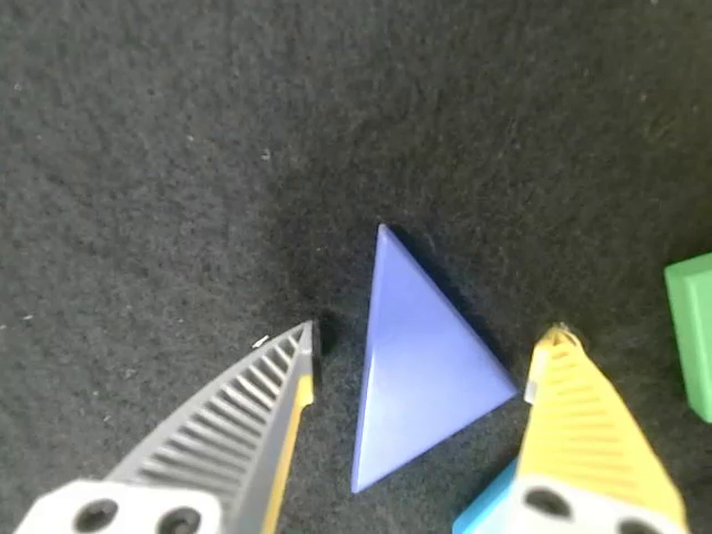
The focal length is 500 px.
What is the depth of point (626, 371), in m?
0.12
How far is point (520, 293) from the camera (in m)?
0.11
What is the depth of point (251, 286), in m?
0.12
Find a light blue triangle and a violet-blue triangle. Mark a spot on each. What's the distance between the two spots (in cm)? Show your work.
Light blue triangle: at (490, 513), depth ≈ 12.3 cm
Violet-blue triangle: at (417, 361), depth ≈ 11.5 cm
Gap in the image plane ≈ 4.3 cm
Depth gap = 12.3 - 11.5 = 0.8 cm
Distance = √(gap in the image plane² + depth gap²) = √(4.3² + 0.8²) = 4.4 cm
